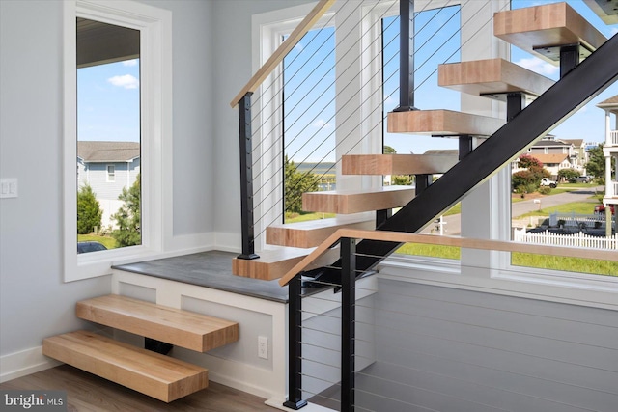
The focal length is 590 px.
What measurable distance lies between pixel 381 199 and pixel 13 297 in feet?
7.51

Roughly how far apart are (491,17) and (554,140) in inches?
30.3

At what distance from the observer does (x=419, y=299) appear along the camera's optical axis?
144 inches

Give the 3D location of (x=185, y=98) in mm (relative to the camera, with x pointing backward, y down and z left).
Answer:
(-4492, -821, 943)

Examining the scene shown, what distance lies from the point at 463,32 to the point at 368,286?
5.42ft

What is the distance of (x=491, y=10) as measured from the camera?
330 cm

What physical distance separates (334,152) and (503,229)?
1.25 m

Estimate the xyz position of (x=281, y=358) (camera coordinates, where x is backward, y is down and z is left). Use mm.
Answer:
(-3029, 788, 142)

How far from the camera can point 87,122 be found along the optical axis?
4.03 metres

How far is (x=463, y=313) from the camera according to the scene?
348 centimetres

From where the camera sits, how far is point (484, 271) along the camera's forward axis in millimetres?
3369

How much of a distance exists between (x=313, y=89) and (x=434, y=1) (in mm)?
1018

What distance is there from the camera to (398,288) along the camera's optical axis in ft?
12.3

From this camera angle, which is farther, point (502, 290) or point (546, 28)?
point (502, 290)

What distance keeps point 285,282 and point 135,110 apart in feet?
7.11

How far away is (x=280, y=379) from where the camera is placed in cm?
306

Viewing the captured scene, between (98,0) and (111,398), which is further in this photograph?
(98,0)

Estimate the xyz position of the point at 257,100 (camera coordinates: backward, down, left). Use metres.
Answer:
(-4.35, -0.78, 0.38)

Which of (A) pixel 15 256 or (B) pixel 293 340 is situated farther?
(A) pixel 15 256

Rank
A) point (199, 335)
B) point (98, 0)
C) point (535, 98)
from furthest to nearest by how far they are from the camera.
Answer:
point (98, 0) → point (199, 335) → point (535, 98)

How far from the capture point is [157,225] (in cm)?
434

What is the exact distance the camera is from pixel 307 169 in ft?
13.9

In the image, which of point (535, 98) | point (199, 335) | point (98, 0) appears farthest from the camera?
point (98, 0)
